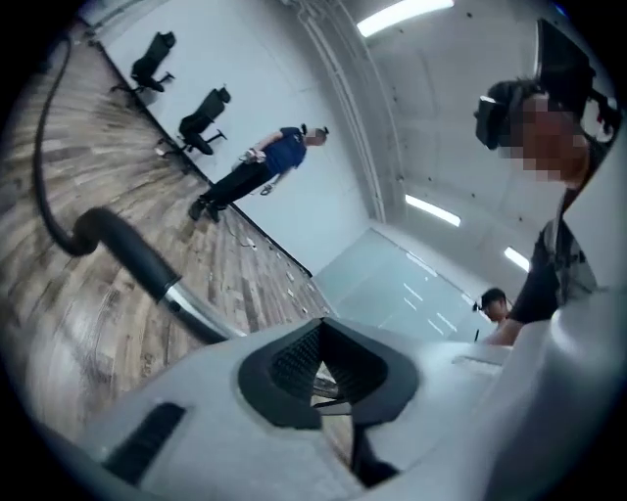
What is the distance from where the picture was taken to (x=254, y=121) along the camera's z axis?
6.182 ft

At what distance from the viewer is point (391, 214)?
4.129 metres

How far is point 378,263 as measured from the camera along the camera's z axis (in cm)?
354.7

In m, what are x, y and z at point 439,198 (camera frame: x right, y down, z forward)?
(2.669, -1.102, 2.649)

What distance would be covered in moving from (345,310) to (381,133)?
13.279 ft

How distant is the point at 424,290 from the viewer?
106.45 inches

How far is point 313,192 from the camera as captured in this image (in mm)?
3131

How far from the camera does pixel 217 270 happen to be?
39.23 inches

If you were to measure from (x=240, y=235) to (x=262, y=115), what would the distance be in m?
2.017

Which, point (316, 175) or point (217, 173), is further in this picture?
point (316, 175)

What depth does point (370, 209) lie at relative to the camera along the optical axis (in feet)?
13.916

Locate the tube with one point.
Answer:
(192, 303)

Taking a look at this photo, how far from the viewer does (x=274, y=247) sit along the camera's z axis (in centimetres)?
326.2

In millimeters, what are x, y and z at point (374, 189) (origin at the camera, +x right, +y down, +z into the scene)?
(1351, -1406, 3294)

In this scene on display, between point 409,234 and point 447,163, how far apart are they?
192.2 cm

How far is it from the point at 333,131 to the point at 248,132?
65.37 inches

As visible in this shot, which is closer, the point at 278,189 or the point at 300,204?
the point at 278,189

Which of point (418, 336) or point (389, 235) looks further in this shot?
point (389, 235)

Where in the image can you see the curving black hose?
(38, 166)
